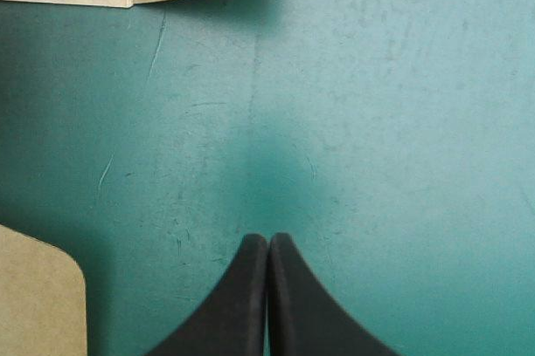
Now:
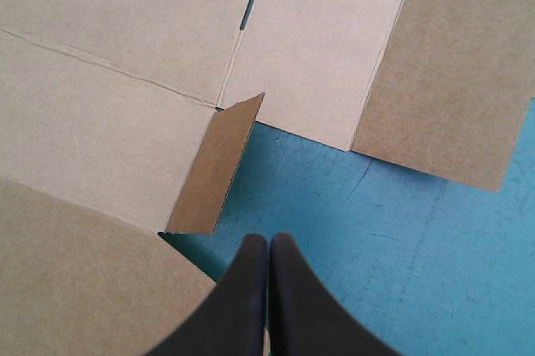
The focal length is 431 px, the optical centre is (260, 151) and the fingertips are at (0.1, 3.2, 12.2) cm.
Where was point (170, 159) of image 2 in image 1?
out of view
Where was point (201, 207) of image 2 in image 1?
out of view
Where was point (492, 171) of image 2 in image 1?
out of view
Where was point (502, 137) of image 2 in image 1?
out of view
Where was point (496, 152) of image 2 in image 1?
out of view
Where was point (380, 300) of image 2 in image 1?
[224, 182]
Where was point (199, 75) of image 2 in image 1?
out of view
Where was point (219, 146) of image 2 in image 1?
out of view
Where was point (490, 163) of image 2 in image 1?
out of view
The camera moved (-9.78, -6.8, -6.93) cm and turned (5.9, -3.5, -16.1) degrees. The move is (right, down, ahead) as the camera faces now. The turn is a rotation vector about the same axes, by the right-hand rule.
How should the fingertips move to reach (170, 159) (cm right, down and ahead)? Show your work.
Same point in image 1: out of view, so can't triangulate
Depth by eye ≈ 32.3 cm
Right of the camera = (x − centre x) × depth ÷ focal length = (170 − 260) × 32.3 ÷ 431 = -6.7 cm
Down from the camera = (y − centre y) × depth ÷ focal length = (159 − 151) × 32.3 ÷ 431 = 0.6 cm
Offset = (right, down, depth) − fingertips = (-6.7, 0.6, 32.3) − (0.1, 3.2, 12.2) = (-6.8, -2.6, 20.1) cm
If I closed now, would that point be between the fingertips? no
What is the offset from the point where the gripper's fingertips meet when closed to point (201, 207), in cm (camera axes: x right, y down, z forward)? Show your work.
Same point in image 1: out of view, so can't triangulate
Depth by eye ≈ 25.9 cm
Right of the camera = (x − centre x) × depth ÷ focal length = (201 − 260) × 25.9 ÷ 431 = -3.5 cm
Down from the camera = (y − centre y) × depth ÷ focal length = (207 − 151) × 25.9 ÷ 431 = 3.4 cm
Offset = (right, down, depth) − fingertips = (-3.5, 3.4, 25.9) − (0.1, 3.2, 12.2) = (-3.6, 0.2, 13.7) cm
If I closed now, would that point be between the fingertips? no
